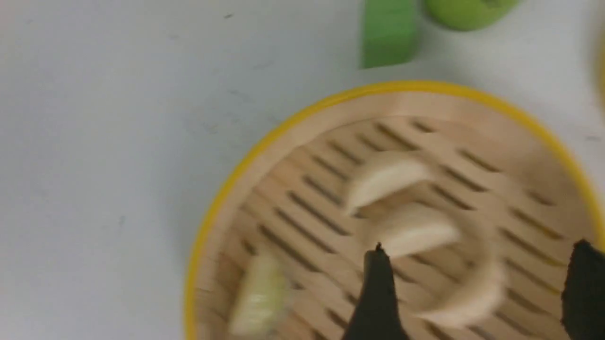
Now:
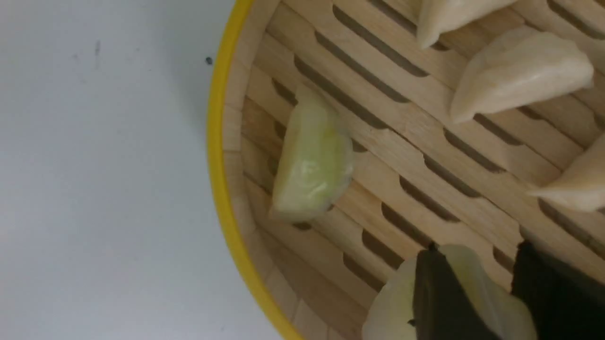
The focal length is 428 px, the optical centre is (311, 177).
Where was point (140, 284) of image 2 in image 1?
out of view
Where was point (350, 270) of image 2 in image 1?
out of view
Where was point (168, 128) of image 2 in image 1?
[166, 276]
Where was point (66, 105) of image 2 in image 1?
[94, 260]
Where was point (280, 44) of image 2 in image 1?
[247, 214]
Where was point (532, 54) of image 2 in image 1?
[414, 219]
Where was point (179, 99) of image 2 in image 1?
[177, 255]
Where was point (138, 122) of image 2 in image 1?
[145, 272]
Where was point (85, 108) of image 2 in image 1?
[108, 262]
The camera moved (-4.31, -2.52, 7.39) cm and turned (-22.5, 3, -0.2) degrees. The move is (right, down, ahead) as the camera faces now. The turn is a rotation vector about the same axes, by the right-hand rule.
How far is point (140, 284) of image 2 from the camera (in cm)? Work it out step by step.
Same point in image 1: out of view, so can't triangulate
Depth by eye ≈ 24.0 cm
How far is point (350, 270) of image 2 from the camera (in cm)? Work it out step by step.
Same point in image 1: out of view, so can't triangulate
Depth by eye ≈ 19.8 cm
